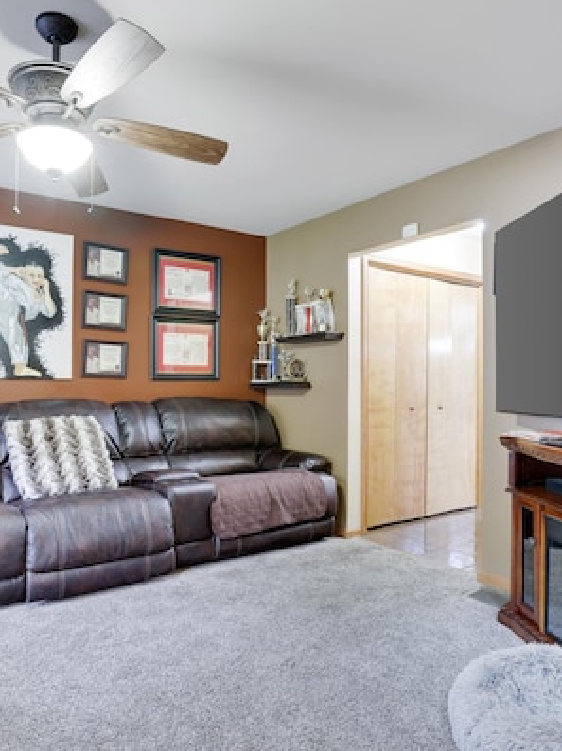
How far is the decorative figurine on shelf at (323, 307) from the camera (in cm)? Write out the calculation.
Edge pixels: (321, 288), (326, 332)
Physical size ≈ 34.7 cm
Size in the image = sqrt((326 - 321)^2 + (332 - 288)^2) = 44 px
Focal length ≈ 530 px
Distance from the camera = focal length * physical size / size in the image = 530 * 34.7 / 44 = 418.0 cm
